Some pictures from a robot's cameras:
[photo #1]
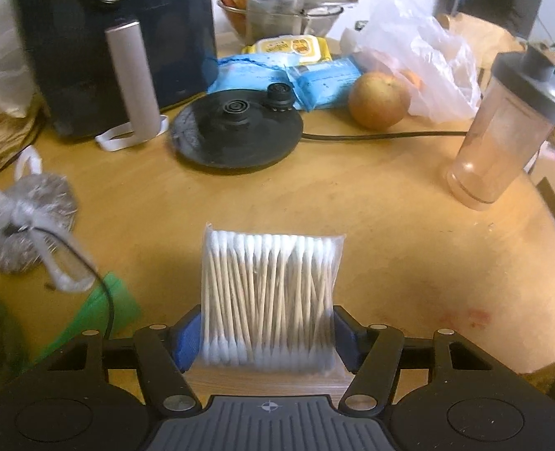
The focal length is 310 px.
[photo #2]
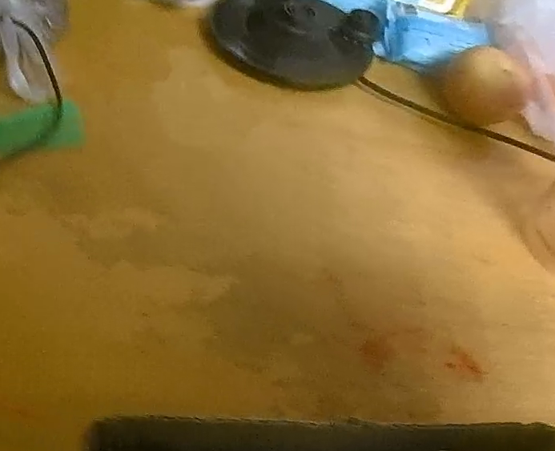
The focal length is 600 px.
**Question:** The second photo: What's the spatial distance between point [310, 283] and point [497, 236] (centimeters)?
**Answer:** 17.5 cm

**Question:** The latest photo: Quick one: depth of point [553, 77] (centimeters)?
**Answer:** 53.4 cm

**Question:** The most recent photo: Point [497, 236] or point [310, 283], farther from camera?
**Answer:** point [497, 236]

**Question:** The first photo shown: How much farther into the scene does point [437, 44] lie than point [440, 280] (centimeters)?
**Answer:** 13.0 cm

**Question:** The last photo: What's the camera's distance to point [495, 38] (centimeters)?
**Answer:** 58.3 cm

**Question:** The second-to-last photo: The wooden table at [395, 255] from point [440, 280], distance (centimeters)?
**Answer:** 5.1 cm

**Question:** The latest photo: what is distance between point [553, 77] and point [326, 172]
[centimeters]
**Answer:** 27.4 cm

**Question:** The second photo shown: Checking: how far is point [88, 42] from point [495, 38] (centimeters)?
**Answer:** 40.2 cm

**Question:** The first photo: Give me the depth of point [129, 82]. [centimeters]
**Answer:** 25.0 cm

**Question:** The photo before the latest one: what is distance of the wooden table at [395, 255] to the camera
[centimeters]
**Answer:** 26.8 cm

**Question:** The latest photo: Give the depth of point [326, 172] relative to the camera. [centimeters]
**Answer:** 44.6 cm

